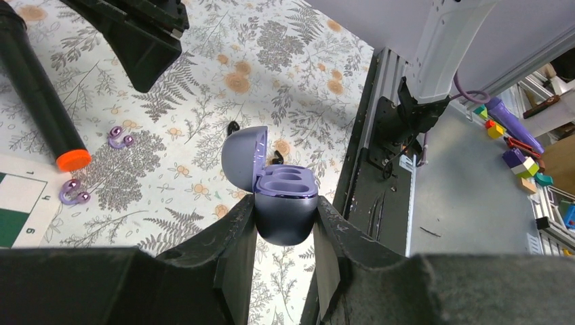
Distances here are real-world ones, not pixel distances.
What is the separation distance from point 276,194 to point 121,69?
1.396 feet

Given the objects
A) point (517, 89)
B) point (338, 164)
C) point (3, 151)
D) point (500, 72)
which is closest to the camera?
point (3, 151)

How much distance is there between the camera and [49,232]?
307mm

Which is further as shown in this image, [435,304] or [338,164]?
[338,164]

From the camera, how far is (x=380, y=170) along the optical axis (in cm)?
55.9

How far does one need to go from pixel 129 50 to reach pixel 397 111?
0.459 metres

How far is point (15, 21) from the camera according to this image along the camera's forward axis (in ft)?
1.176

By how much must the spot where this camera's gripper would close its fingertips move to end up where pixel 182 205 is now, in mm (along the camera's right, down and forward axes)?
(-137, 33, 229)

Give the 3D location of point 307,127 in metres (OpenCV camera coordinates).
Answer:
(0.034, -0.069, 0.535)

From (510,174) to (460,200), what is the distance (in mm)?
263

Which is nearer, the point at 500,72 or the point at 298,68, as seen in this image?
the point at 298,68

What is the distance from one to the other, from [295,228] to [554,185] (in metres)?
3.433

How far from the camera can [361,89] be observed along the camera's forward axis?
2.172ft

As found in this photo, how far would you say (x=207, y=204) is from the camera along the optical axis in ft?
1.288

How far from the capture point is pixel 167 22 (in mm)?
255

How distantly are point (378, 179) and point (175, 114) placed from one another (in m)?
0.369

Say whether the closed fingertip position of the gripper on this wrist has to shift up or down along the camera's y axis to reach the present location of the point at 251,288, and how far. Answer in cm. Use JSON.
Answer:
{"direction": "down", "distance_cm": 2.4}

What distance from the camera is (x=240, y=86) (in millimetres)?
513

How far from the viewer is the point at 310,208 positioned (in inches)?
4.75

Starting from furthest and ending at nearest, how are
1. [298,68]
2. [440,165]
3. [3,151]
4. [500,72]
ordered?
[500,72] > [440,165] > [298,68] > [3,151]

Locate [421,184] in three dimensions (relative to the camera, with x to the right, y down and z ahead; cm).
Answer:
(27.0, 3.9, 59.2)

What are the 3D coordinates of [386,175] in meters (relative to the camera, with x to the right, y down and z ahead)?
(0.185, 0.018, 0.555)

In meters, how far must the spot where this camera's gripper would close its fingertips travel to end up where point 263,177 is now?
0.027

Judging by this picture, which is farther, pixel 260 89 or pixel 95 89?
pixel 260 89

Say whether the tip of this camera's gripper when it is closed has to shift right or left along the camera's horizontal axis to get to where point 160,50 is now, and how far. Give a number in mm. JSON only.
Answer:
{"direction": "left", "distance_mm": 121}

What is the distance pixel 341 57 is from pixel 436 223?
41.8 centimetres

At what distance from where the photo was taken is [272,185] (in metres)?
0.124
